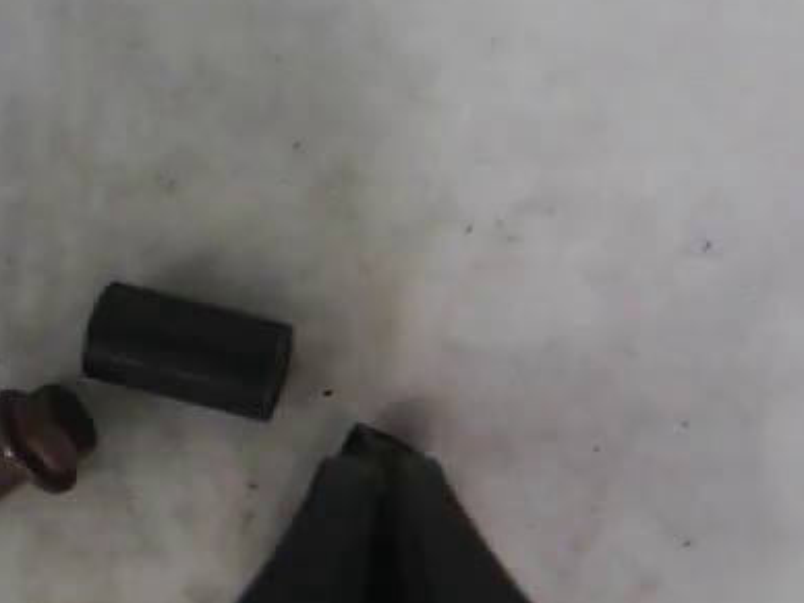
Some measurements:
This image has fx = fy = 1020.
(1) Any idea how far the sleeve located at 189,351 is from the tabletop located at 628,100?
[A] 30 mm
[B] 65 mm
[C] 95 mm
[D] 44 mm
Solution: [C] 95 mm
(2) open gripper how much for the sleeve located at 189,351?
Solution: 17 mm
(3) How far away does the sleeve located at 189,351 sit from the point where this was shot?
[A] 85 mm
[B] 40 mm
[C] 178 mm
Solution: [C] 178 mm
